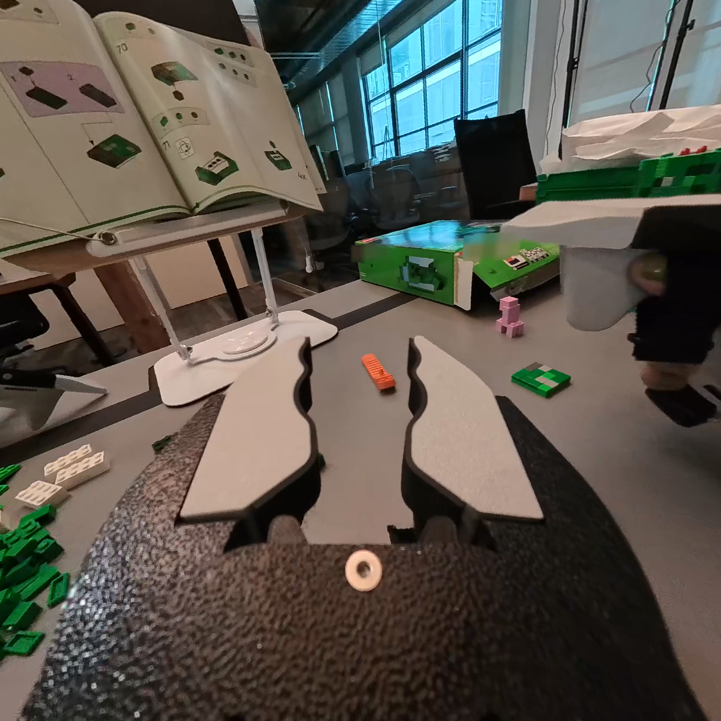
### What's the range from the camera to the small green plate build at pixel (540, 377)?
25.6 cm

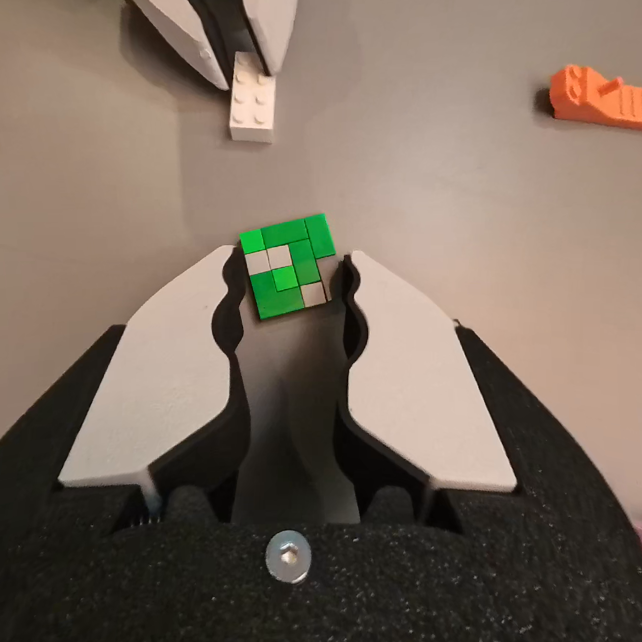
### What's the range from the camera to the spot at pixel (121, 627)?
4.5 cm

